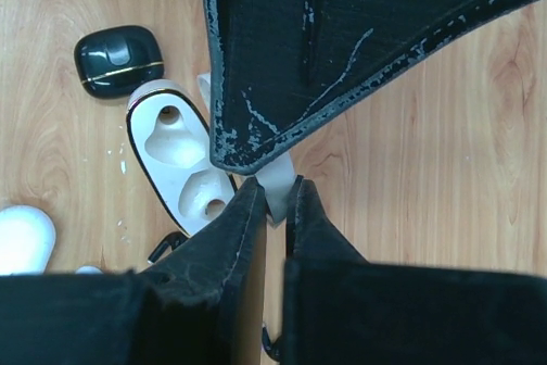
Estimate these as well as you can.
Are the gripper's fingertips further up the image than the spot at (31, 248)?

yes

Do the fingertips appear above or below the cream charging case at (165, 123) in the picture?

below

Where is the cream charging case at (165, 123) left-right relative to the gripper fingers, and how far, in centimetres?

3.1 centimetres to the left

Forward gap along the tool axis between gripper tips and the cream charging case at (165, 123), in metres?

0.009 metres

